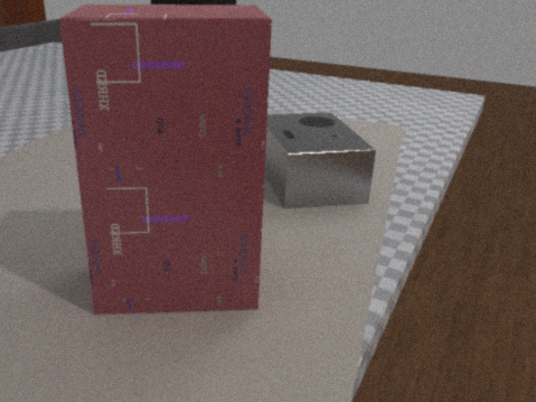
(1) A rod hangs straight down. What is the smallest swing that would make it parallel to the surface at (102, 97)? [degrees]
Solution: About 0 deg
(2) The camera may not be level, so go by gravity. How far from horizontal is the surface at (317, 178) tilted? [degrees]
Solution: About 90 deg
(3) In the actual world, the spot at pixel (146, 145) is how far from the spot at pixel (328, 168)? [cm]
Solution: About 22.8 cm
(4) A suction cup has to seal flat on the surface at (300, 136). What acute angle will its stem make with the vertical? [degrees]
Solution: About 1 deg
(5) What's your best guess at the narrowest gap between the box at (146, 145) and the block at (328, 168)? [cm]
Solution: About 9.2 cm
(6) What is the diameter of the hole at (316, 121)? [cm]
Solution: About 3.8 cm
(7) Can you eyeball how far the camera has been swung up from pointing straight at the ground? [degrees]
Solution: About 64 deg
